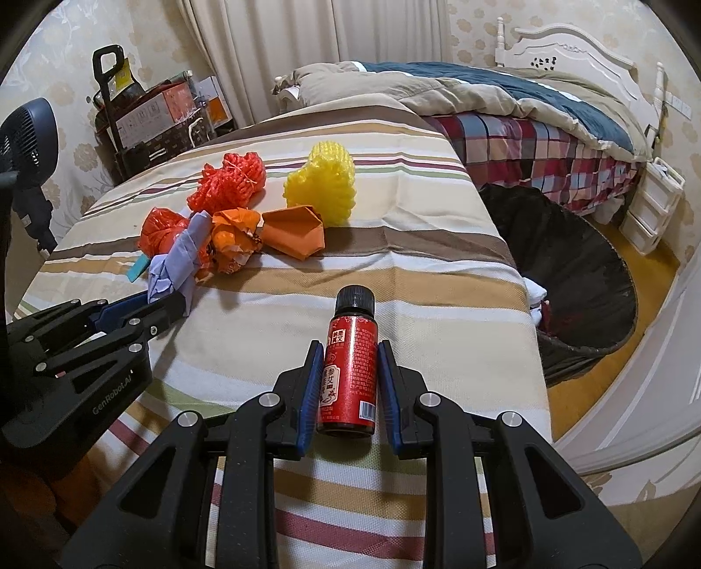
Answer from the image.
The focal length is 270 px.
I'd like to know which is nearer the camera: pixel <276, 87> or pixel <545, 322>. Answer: pixel <545, 322>
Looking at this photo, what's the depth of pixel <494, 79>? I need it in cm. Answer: 54.3 cm
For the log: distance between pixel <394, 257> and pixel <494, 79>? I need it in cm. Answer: 79.9 cm
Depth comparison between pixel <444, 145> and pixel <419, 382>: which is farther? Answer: pixel <444, 145>
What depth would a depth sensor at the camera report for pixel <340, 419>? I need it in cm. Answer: 9.1 cm
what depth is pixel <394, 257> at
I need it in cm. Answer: 16.8 cm
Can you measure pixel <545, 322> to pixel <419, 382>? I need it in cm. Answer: 32.6 cm
